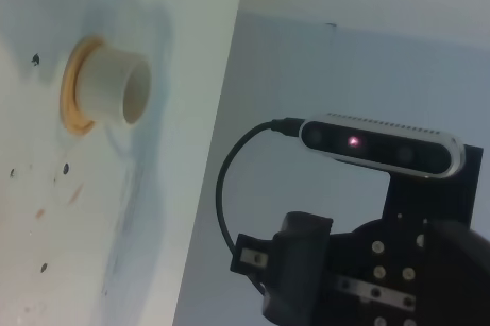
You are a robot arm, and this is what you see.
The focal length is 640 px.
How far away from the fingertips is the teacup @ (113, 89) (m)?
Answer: Looks like 0.321 m.
